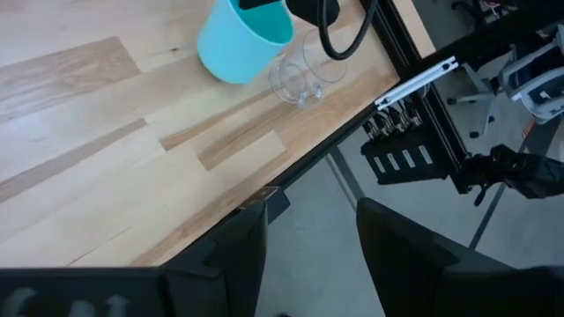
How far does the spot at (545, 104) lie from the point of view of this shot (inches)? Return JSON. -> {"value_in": 74.1}
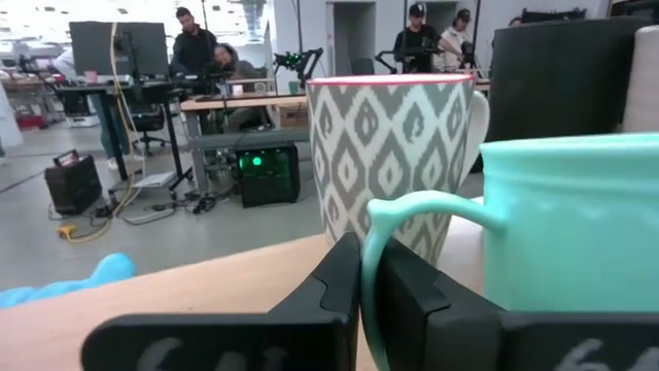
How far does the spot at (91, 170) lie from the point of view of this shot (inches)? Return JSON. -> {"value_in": 110.9}
